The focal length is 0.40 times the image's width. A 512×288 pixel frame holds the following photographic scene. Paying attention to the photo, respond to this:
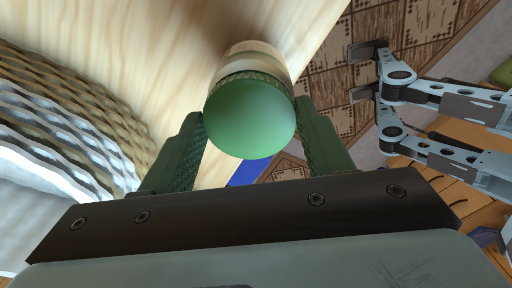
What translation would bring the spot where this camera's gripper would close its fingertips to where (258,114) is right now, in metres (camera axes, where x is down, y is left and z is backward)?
(0.000, -0.006, 0.011)

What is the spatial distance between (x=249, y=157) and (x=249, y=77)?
6.0 centimetres

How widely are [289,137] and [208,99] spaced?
0.196ft

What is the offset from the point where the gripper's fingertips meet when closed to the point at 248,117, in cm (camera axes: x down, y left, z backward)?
(0.2, 0.0, 0.9)

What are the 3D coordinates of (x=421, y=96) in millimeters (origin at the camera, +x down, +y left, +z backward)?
(-141, -490, -646)

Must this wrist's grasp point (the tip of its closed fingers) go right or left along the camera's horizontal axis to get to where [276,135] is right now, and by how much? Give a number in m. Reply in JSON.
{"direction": "right", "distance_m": 0.019}

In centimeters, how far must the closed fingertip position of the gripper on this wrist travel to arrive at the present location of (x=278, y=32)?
12.0

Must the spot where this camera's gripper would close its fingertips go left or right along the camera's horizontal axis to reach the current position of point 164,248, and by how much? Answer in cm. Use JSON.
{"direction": "left", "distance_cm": 1.9}

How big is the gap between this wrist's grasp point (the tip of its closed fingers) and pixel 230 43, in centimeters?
11.7

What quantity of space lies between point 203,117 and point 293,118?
5.9 centimetres

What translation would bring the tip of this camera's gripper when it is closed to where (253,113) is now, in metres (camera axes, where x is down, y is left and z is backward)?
(0.000, -0.003, 0.011)

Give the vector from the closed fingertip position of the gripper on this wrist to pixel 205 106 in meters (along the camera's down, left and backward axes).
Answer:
(-0.005, 0.027, 0.014)

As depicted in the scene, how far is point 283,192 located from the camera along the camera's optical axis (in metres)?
0.06

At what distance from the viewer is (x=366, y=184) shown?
60mm

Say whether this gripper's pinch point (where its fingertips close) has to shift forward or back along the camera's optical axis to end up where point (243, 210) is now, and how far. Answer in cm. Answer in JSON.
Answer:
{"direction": "back", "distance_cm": 9.1}

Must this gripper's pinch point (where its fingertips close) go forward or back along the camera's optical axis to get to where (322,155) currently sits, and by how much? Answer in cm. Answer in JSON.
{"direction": "back", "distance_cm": 6.0}

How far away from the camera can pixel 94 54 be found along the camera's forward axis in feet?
0.77

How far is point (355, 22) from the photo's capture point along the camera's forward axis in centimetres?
100.1

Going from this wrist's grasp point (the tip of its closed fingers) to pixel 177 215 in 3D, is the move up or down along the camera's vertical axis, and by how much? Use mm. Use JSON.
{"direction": "down", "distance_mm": 40}

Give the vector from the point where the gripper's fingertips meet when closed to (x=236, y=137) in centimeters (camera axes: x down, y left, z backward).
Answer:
(1.5, 0.9, 0.0)
